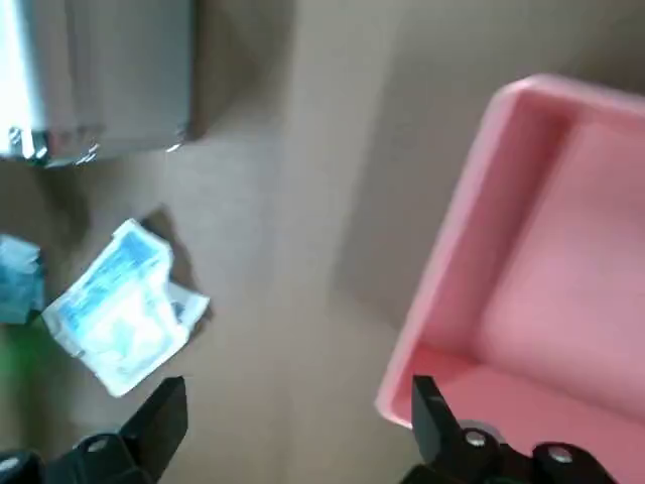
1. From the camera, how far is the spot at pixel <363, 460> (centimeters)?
44.2cm.
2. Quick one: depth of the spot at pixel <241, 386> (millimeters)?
459mm.
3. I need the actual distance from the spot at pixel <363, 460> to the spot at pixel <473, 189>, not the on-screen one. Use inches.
14.1in.
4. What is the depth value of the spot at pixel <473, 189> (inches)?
8.6in.
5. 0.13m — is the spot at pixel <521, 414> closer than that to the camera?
No.
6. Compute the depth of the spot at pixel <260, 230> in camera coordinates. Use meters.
0.385m.
